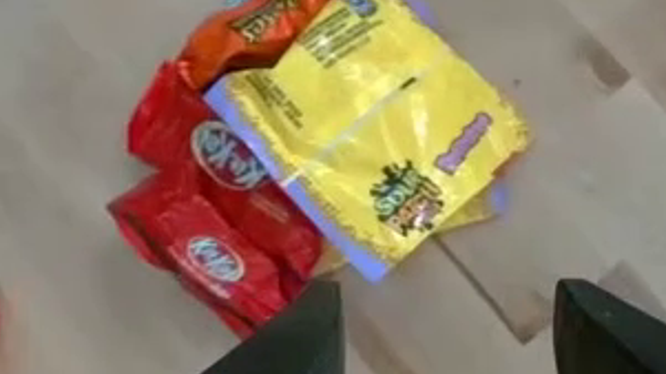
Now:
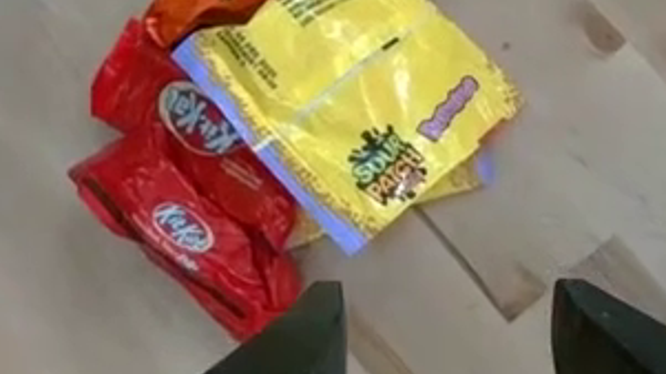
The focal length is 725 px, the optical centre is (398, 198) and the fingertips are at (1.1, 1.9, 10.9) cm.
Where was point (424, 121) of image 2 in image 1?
[440, 155]
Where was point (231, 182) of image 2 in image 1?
[260, 215]
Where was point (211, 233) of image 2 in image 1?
[242, 263]
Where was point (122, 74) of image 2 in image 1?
[156, 113]
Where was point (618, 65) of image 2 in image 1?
[623, 99]
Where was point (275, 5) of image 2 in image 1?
[299, 49]
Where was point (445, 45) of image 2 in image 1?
[460, 83]
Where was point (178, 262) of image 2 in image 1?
[211, 291]
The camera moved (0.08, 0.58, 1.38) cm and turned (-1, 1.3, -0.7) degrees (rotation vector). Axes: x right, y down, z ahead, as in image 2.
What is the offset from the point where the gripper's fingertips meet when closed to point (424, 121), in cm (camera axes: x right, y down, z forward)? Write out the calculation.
Same point in image 1: (440, 155)
Lens distortion: small
Without the rotation = (440, 155) rotated by (1, -1.3, 0.7) degrees = (424, 143)
Parallax in y = 143 − 121 = 22 px
Pixels from centre = 143 − 198 = -55 px
Depth = (focal length × move down − pixels from centre × move ahead) / parallax = (725 × 0.58 − (-55) × 1.38) / 22 = (420.5 − (-75.9)) / 22 = 496.4 / 22 = 22.6 cm
Right of the camera = (x − centre x) × depth / focal length = (424 − 398) × 22.6 / 725 = 0.8 cm
Down from the camera = (y − centre y) × depth / focal length = (121 − 198) × 22.6 / 725 = -2.4 cm
Offset = (right, down, depth) − fingertips = (0.8, -2.4, 22.6) − (1.1, 1.9, 10.9) = (-0.3, -4.3, 11.7) cm
If I closed now, would that point be between the fingertips? no
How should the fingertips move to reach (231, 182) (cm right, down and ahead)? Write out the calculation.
Same point in image 1: (260, 215)
Lens distortion: small
Without the rotation = (260, 215) rotated by (1, -1.3, 0.7) degrees = (243, 201)
Parallax in y = 201 − 182 = 19 px
Pixels from centre = 201 − 198 = 3 px
Depth = (focal length × move down − pixels from centre × move ahead) / parallax = (725 × 0.58 − 3 × 1.38) / 19 = (420.5 − 4.14) / 19 = 416.36 / 19 = 21.9 cm
Right of the camera = (x − centre x) × depth / focal length = (231 − 398) × 21.9 / 725 = -5.0 cm
Down from the camera = (y − centre y) × depth / focal length = (182 − 198) × 21.9 / 725 = -0.5 cm
Offset = (right, down, depth) − fingertips = (-5.0, -0.5, 21.9) − (1.1, 1.9, 10.9) = (-6.1, -2.4, 11.0) cm
If I closed now, would that point be between the fingertips? no
